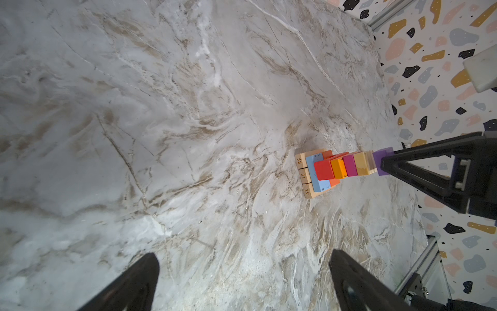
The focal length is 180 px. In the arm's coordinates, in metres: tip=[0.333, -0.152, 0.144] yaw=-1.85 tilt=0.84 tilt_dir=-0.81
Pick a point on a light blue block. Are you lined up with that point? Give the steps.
Light blue block: pixel (320, 185)
Spot straight below the gripper: (187, 233)
Gap right in the picture: about 0.208 m
Gap up in the picture: about 0.061 m
Picture right, in the arm's axes = (cos(yaw), sin(yaw)) = (cos(-1.85), sin(-1.85)) = (-0.276, -0.961)
Picture up, in the arm's axes = (-sin(yaw), cos(yaw)) = (0.961, -0.276)
Move = gap right * picture right + gap up * picture up = 0.208 * (-0.276, -0.961) + 0.061 * (0.961, -0.276) = (0.001, -0.217) m
Goal = tip + move = (0.333, -0.152) + (0.001, -0.217) = (0.334, -0.369) m
Distance to move = sqrt(0.001^2 + (-0.217)^2) = 0.217 m
Lined up (within 0.02 m)? 0.217 >= 0.02, so no
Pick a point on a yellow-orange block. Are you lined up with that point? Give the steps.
Yellow-orange block: pixel (337, 163)
Spot straight below the gripper: (187, 233)
Gap right in the picture: about 0.197 m
Gap up in the picture: about 0.087 m
Picture right, in the arm's axes = (cos(yaw), sin(yaw)) = (cos(-1.85), sin(-1.85)) = (-0.276, -0.961)
Picture up, in the arm's axes = (-sin(yaw), cos(yaw)) = (0.961, -0.276)
Move = gap right * picture right + gap up * picture up = 0.197 * (-0.276, -0.961) + 0.087 * (0.961, -0.276) = (0.029, -0.213) m
Goal = tip + move = (0.333, -0.152) + (0.029, -0.213) = (0.362, -0.365) m
Distance to move = sqrt(0.029^2 + (-0.213)^2) = 0.215 m
Lined up (within 0.02 m)? 0.215 >= 0.02, so no
